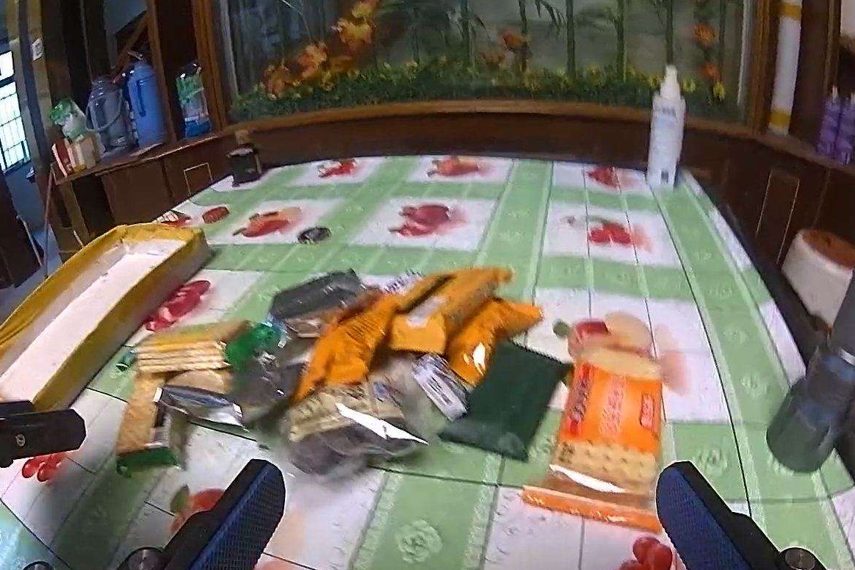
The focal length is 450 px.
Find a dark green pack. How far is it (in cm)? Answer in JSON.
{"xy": [508, 398], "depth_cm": 26.5}
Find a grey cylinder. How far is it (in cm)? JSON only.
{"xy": [839, 358], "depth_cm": 17.5}
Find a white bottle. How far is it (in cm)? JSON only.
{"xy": [666, 130], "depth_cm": 51.2}
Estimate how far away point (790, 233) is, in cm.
111.9
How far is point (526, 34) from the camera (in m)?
1.125
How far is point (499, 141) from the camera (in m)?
1.252
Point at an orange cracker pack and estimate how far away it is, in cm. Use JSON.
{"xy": [611, 424], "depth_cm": 23.0}
